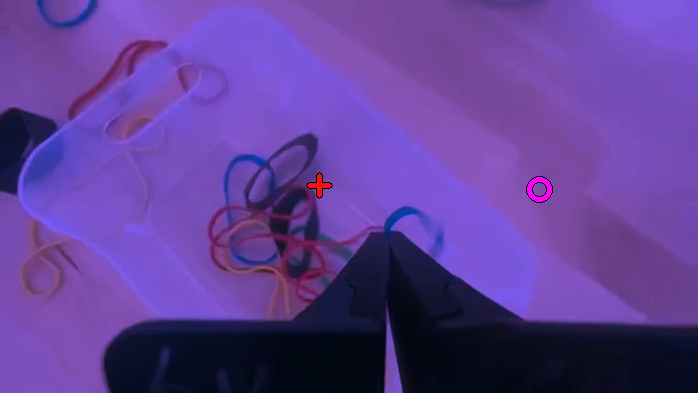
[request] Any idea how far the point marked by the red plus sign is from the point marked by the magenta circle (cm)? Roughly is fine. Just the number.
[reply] 15
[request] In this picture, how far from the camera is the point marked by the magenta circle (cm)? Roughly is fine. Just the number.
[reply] 24
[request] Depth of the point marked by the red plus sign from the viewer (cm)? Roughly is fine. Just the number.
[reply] 23
